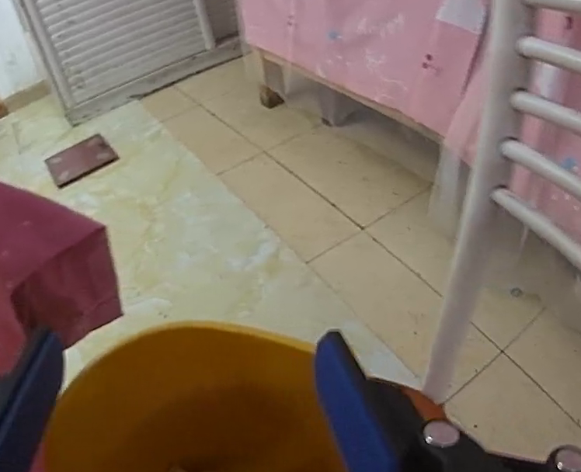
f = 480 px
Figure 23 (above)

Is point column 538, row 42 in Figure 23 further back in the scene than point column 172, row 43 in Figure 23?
No.
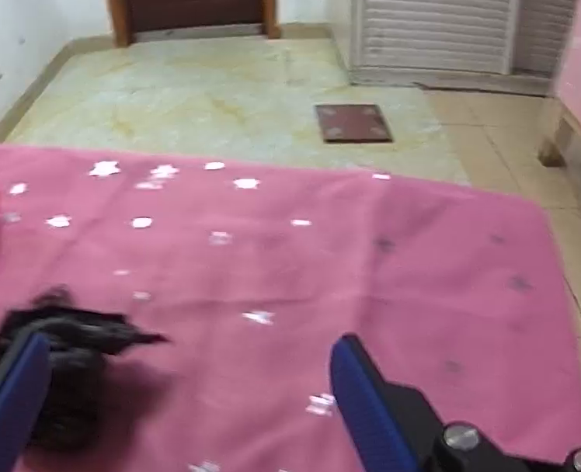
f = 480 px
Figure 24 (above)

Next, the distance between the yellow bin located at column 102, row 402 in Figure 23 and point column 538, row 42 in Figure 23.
It comes to 14.2 inches.
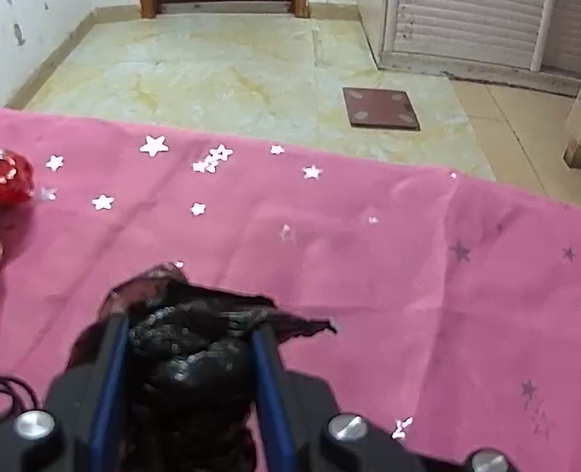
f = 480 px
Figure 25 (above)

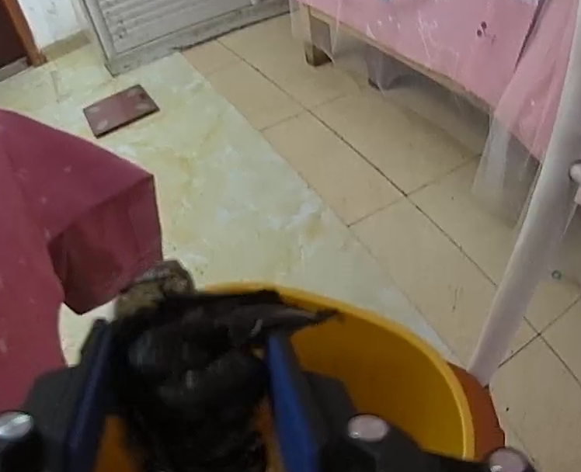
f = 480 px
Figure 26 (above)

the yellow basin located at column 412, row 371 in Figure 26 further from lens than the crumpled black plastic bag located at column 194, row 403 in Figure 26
Yes.
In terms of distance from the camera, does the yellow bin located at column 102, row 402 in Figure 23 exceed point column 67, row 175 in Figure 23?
No.
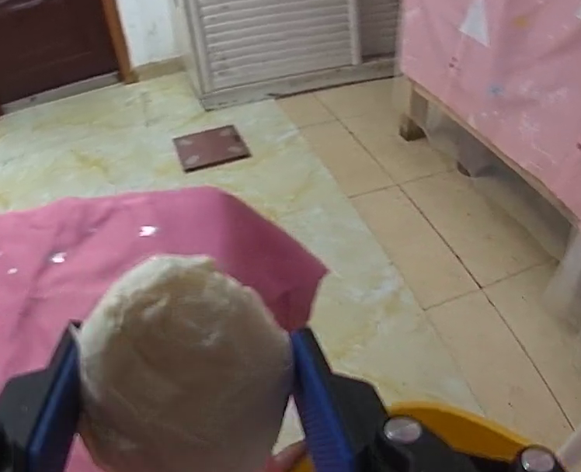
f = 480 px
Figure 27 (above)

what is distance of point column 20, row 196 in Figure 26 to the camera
About 10.4 inches.
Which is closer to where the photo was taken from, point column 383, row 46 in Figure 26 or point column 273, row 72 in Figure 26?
That would be point column 383, row 46 in Figure 26.
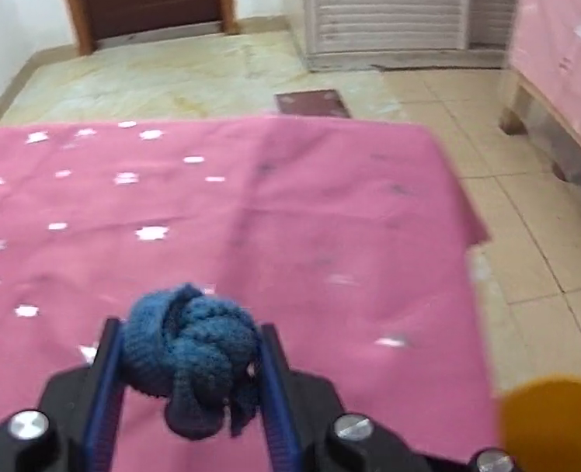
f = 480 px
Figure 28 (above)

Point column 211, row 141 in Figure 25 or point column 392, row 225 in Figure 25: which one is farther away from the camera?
The more distant is point column 211, row 141 in Figure 25.
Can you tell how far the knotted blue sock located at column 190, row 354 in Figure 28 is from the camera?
Estimated at 4.0 inches.
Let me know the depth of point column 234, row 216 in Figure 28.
I'd say 9.6 inches.
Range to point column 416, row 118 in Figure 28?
Looks like 67.8 inches.
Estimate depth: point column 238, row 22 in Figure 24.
Estimated at 94.1 inches.
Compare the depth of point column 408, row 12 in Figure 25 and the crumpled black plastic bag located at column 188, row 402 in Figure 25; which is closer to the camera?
That would be the crumpled black plastic bag located at column 188, row 402 in Figure 25.
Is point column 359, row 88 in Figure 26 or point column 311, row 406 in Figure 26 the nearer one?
Point column 311, row 406 in Figure 26 is closest.
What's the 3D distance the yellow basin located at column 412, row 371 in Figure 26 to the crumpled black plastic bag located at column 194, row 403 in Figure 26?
About 6.9 inches apart.
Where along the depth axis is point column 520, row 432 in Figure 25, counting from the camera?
Maybe 6.3 inches.
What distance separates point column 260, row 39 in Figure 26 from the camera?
About 75.7 inches from the camera.
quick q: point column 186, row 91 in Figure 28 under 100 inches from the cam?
Yes.
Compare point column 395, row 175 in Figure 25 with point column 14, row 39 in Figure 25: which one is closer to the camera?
Point column 395, row 175 in Figure 25 sits closer.
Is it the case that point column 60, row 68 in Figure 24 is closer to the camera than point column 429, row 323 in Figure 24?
No.
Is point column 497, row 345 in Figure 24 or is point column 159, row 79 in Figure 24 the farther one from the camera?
The farther one is point column 159, row 79 in Figure 24.
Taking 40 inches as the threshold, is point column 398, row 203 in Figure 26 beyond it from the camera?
Yes.
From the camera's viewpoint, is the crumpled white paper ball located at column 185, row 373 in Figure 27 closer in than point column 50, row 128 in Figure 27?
Yes.
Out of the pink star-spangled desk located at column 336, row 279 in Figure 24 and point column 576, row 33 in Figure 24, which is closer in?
The pink star-spangled desk located at column 336, row 279 in Figure 24, by the look of it.
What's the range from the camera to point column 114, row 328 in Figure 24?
Estimated at 6.8 inches.
